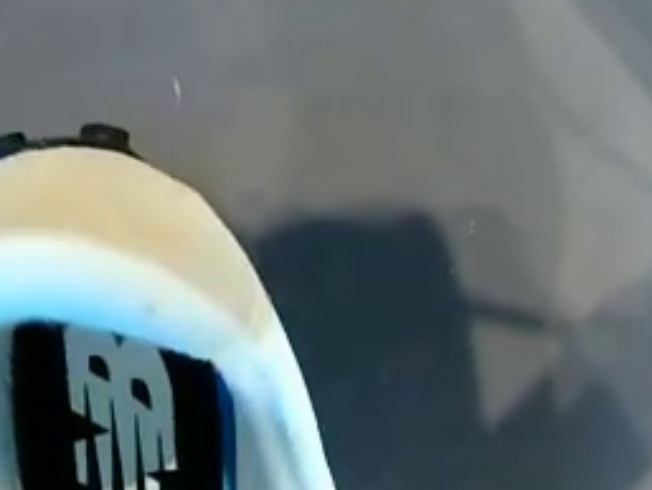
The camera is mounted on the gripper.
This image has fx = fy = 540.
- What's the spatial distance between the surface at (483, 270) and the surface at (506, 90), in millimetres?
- 81 mm
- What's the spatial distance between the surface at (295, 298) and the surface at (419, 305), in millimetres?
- 49 mm
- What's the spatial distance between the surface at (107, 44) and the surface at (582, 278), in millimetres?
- 217 mm
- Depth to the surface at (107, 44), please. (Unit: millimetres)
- 167 mm
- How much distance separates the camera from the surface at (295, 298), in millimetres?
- 180 mm
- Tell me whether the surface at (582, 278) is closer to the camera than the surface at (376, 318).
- no
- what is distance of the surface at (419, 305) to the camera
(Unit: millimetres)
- 197 mm
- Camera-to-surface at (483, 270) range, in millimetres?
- 209 mm
